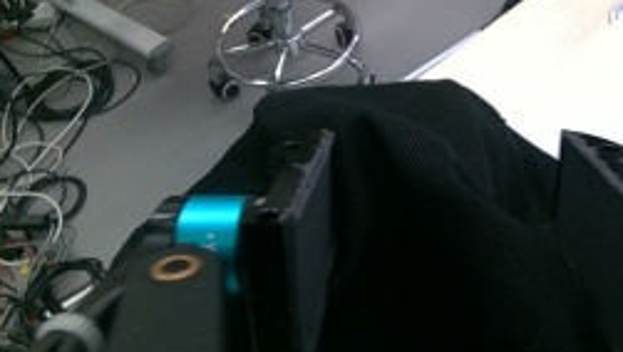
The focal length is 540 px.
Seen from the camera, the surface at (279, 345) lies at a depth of 0.08 m.
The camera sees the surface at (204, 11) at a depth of 1.52 m.
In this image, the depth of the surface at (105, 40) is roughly 1.46 m.
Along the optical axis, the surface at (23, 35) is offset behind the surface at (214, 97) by 0.24 m.
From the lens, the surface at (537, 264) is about 0.10 m away.
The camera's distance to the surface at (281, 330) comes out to 0.08 m.
